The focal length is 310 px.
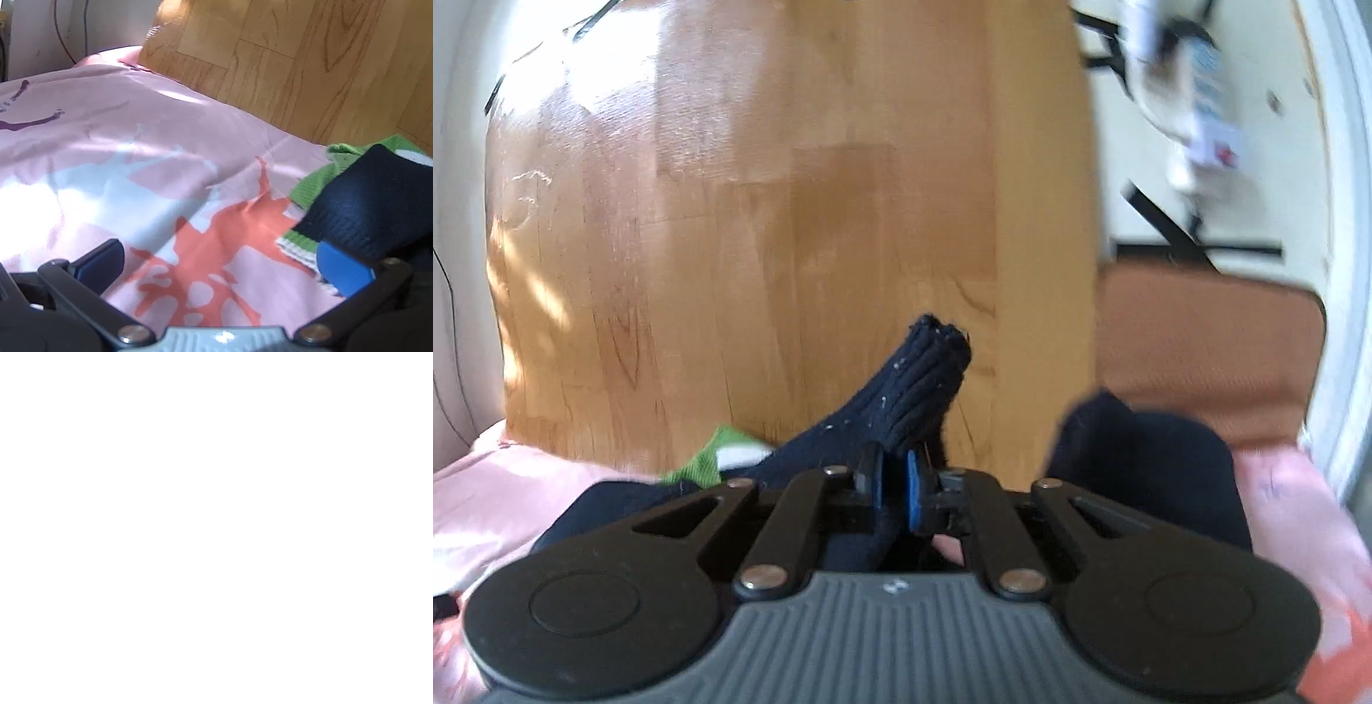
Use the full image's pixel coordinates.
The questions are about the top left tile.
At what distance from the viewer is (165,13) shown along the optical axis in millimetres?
420

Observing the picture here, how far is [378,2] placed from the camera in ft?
1.022

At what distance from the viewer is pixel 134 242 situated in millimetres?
172

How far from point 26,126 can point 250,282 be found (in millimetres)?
220

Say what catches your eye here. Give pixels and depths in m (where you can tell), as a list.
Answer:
- white-striped hem (297, 245): 0.194 m
- pink patterned bedsheet (73, 151): 0.222 m
- dark navy knit garment (390, 204)

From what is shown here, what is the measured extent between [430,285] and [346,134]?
36.3cm

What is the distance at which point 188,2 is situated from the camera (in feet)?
1.326

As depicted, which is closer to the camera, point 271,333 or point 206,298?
point 271,333

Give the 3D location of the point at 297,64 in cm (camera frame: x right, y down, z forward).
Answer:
(11.1, -15.3, 39.2)

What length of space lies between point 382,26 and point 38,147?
41.4 centimetres

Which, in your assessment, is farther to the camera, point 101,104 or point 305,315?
point 101,104

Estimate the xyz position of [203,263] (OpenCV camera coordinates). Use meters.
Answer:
(-0.007, 0.051, 0.174)

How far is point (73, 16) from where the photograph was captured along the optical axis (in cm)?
46.6

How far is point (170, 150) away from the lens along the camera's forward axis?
10.58 inches

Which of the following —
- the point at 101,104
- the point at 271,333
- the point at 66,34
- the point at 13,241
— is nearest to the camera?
the point at 271,333

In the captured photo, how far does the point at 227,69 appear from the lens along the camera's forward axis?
423 millimetres

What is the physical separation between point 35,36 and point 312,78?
1.526ft

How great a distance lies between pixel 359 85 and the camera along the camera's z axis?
0.371m
